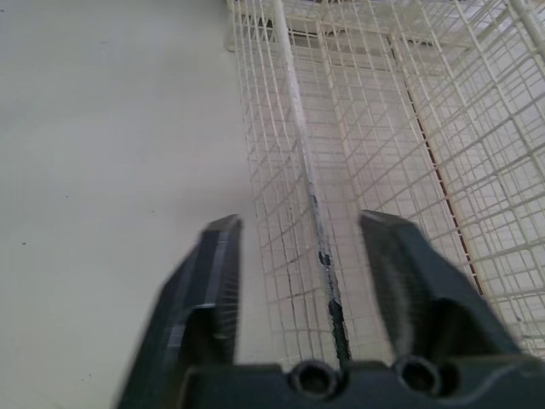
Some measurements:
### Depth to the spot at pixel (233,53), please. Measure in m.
0.248 m

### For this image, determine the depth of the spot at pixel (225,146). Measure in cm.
21.7 cm

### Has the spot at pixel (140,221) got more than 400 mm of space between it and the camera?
no

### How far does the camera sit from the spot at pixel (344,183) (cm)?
22.9 cm

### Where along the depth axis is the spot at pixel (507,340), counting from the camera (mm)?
62 mm

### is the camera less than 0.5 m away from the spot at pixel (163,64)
yes

